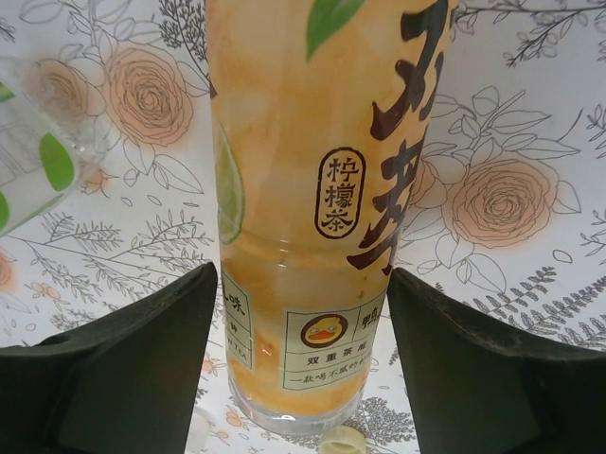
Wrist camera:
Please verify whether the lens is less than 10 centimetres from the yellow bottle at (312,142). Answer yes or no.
Yes

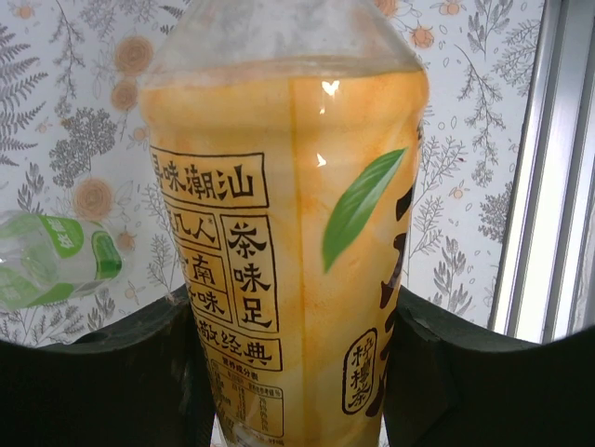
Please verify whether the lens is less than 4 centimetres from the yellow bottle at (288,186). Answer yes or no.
No

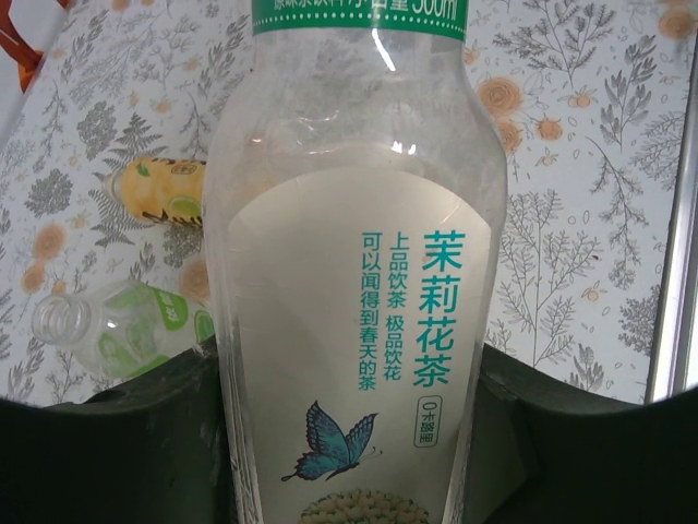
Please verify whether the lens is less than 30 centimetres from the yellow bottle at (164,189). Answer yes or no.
No

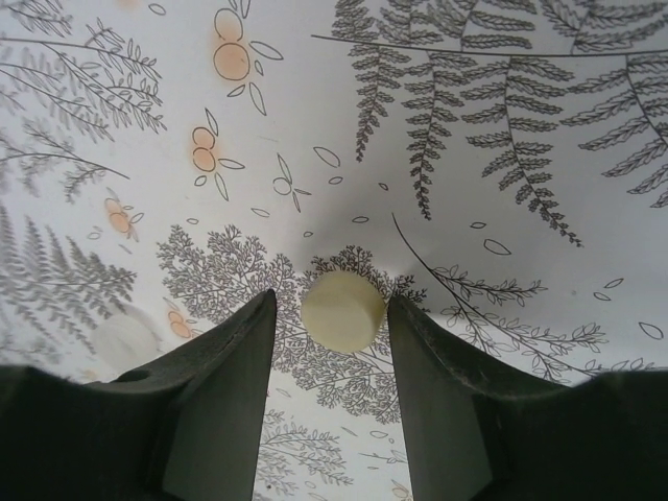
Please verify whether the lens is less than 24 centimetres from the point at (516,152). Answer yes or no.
Yes

